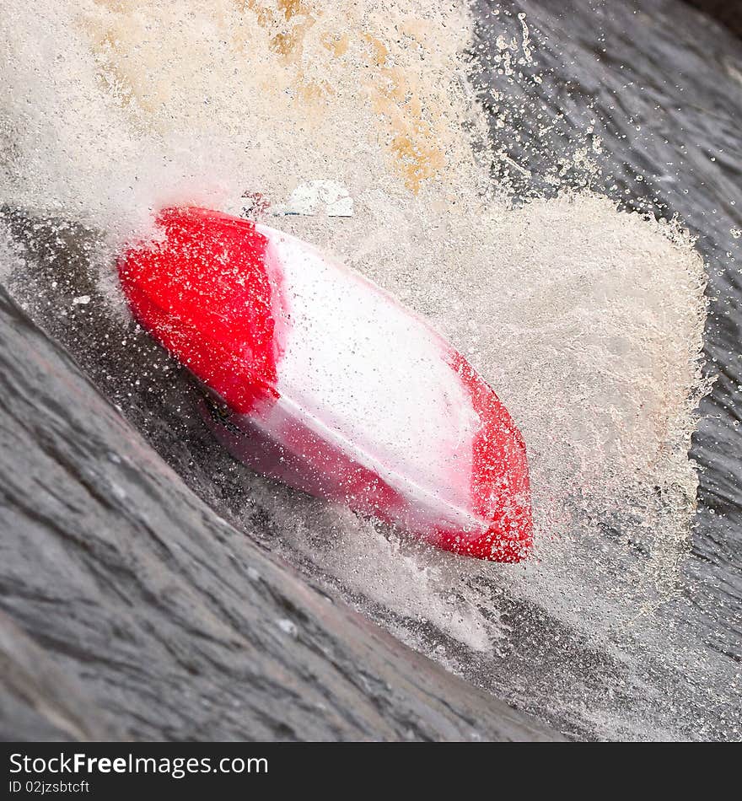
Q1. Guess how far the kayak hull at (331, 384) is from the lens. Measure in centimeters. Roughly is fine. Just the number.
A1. 385

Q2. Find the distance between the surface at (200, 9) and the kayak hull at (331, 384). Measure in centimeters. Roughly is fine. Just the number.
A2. 156

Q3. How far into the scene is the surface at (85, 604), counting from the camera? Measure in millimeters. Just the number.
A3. 3017

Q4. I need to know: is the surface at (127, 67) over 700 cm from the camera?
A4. no

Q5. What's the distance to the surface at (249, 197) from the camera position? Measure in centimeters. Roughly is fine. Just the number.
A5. 434

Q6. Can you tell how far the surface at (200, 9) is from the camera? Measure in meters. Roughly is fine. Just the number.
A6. 4.31

